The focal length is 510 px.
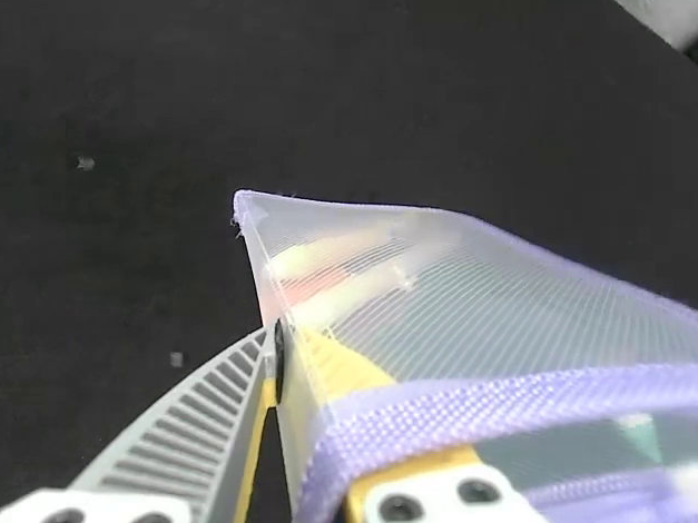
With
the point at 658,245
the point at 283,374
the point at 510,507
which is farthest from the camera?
the point at 658,245

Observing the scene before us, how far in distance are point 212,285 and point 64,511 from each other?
0.20 meters

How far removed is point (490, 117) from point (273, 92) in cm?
12.5

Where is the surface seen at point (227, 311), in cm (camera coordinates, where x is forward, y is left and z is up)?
(26.9, 6.5, -2.6)

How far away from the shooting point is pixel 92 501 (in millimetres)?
70

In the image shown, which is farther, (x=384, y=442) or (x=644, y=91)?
(x=644, y=91)

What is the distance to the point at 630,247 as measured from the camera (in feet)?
1.03

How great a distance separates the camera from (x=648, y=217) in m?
0.32

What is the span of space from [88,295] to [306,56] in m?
0.17

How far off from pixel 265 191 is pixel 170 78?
0.248 ft

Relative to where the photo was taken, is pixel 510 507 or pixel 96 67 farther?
pixel 96 67

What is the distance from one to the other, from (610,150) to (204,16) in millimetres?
247

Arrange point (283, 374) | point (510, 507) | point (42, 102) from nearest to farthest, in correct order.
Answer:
1. point (510, 507)
2. point (283, 374)
3. point (42, 102)

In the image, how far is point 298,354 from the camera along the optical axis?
115 millimetres

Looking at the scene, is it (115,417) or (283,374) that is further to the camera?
(115,417)

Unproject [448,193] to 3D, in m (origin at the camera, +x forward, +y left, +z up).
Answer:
(0.292, -0.057, 0.039)

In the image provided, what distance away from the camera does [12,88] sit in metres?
0.25

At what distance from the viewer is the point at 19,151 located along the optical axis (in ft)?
0.82

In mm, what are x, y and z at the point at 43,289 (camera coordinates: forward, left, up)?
(252, 153, -14)

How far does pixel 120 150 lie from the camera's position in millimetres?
257

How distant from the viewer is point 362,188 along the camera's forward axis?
28.2 cm

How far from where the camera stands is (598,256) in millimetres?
311

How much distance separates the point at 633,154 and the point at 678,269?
0.256 feet
